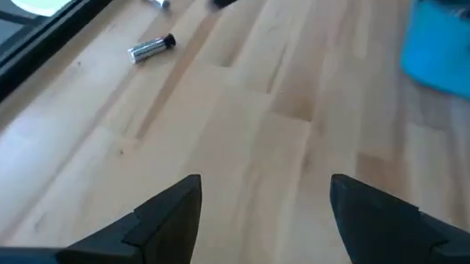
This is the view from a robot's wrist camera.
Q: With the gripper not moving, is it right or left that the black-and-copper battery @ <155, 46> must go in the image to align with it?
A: right
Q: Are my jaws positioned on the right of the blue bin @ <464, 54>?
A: No
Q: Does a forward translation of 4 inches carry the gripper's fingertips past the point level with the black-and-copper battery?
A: No
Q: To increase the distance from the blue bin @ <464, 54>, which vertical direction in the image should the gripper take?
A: down
